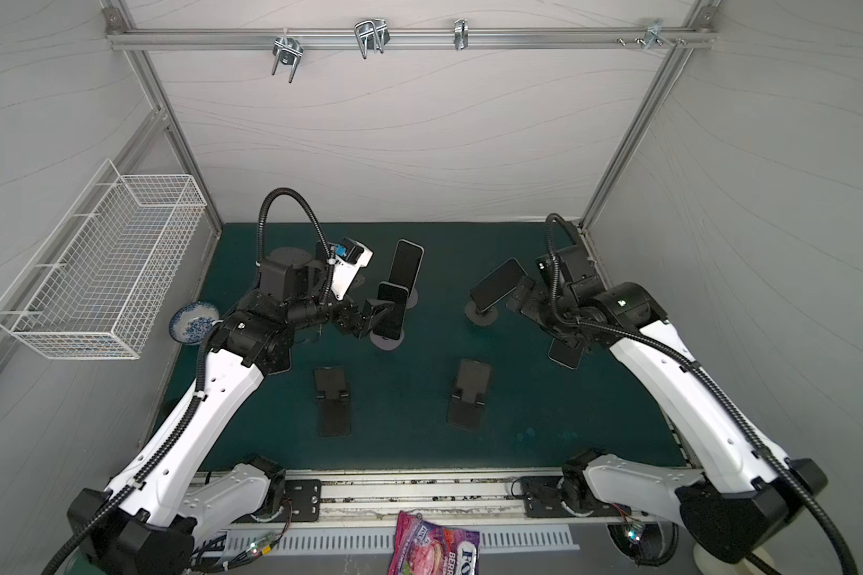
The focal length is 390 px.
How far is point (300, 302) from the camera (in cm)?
57.4
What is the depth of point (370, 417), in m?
0.860
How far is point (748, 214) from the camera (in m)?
0.717
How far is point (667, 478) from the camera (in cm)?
51.7
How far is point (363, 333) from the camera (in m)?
0.646
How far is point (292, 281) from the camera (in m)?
0.529
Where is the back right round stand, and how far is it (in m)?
(485, 317), 1.031 m
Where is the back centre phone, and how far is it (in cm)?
(408, 257), 97.2 cm
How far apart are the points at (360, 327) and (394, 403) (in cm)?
34.5
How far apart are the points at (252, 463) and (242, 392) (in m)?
0.266
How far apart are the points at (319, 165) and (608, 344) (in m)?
0.851
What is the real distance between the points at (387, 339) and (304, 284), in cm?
44.7
